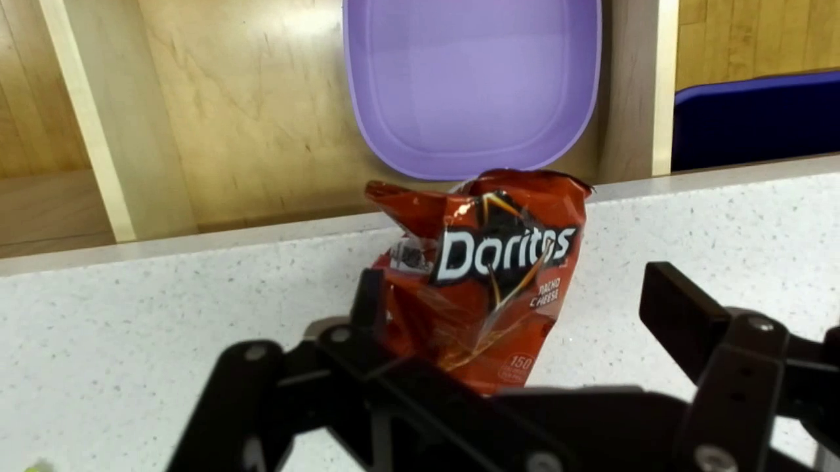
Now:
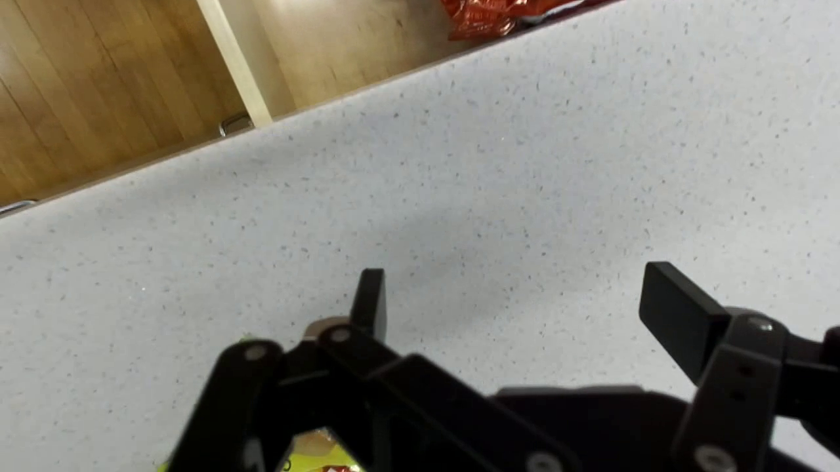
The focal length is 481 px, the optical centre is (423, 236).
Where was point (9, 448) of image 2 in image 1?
out of view
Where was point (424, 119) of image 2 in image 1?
[258, 285]
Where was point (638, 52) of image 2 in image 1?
hidden
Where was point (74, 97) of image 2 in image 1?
[41, 100]
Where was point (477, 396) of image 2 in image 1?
on the gripper
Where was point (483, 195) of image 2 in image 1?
hidden
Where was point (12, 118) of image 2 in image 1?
out of view
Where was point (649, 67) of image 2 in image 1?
hidden
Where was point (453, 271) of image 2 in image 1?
hidden
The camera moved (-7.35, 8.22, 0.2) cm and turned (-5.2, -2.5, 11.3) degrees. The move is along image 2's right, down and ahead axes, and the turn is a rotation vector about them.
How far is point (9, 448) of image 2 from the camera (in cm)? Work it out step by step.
Match in image 1: out of view, so can't triangulate
Depth ~ 30.5 cm
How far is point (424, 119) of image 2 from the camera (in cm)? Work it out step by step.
Match in image 1: (258, 285)
Lens distortion: small
Without the rotation = (258, 285) rotated by (5.2, 2.5, -11.3) degrees = (290, 270)
Parallax in y = 270 - 119 = 151 px
Pixels from centre = 270 - 236 = 34 px
Depth = (focal length * move down - pixels from centre * move ahead) / parallax = (481 * 8.22 - 34 * 0.2) / 151 = (3953.82 - 6.8) / 151 = 3947.02 / 151 = 26.1 cm
